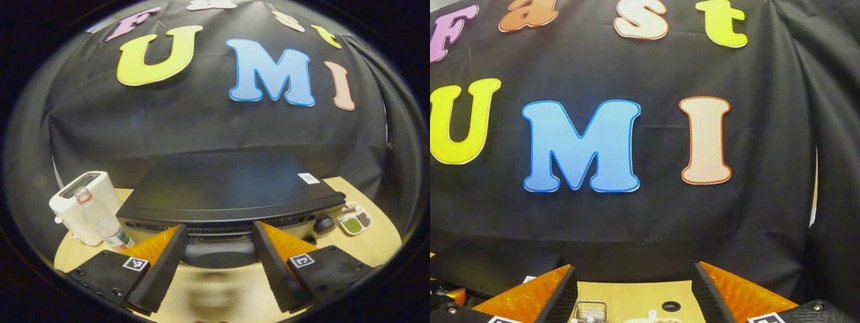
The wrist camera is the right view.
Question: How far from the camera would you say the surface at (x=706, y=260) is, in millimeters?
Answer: 712 millimeters

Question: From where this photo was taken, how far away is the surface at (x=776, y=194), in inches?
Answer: 26.8 inches

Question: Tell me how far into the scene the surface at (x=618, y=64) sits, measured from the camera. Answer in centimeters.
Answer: 67.4 centimeters

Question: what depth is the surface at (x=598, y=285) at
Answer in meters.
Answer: 0.641 meters

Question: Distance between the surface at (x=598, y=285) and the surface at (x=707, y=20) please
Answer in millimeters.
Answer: 1118 millimeters

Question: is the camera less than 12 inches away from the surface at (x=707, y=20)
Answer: No

